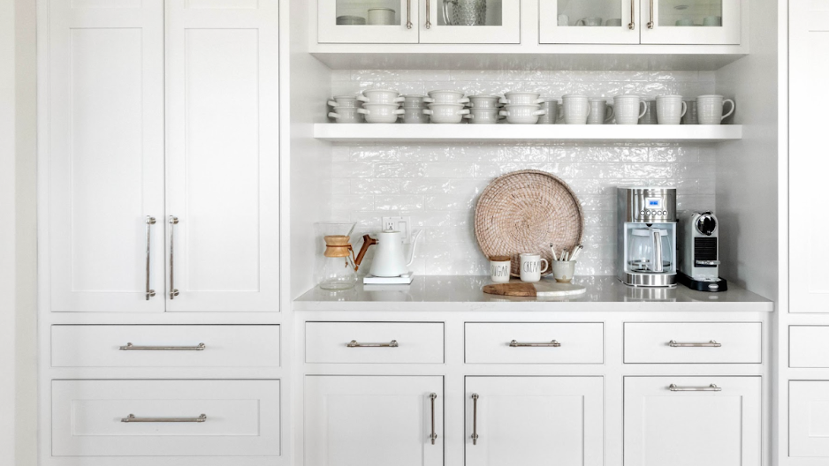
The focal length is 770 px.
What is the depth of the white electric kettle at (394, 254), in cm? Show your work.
Edge pixels: (368, 277), (421, 231)
Physical span ≈ 25.3 cm
Span in pixels = √((421 - 368)² + (277 - 231)²) = 70 px
Depth = focal length × physical span / span in pixels = 770 × 25.3 / 70 = 278.3 cm
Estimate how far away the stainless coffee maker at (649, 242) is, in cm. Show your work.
Edge pixels: (646, 187), (646, 286)
Physical span ≈ 35.1 cm
Span in pixels = 286 - 187 = 99 px
Depth = focal length × physical span / span in pixels = 770 × 35.1 / 99 = 273.0 cm
